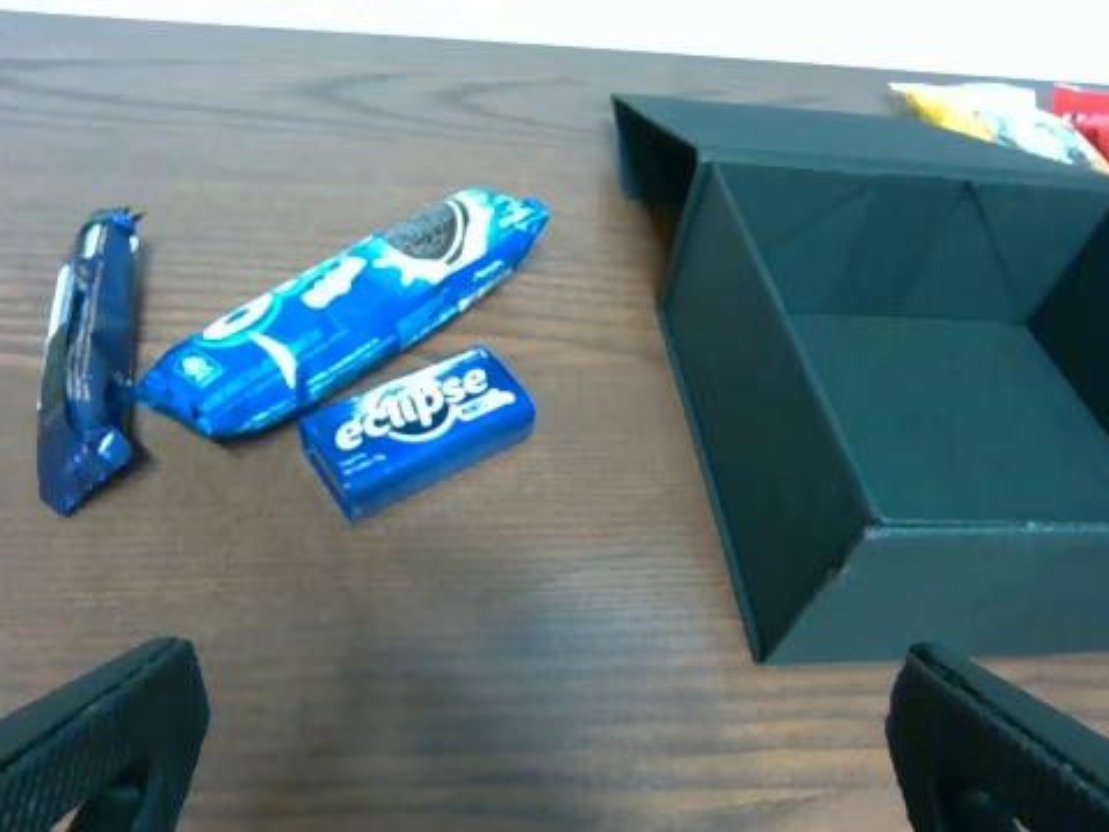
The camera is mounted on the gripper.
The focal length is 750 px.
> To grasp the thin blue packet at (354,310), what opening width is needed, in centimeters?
4.2 cm
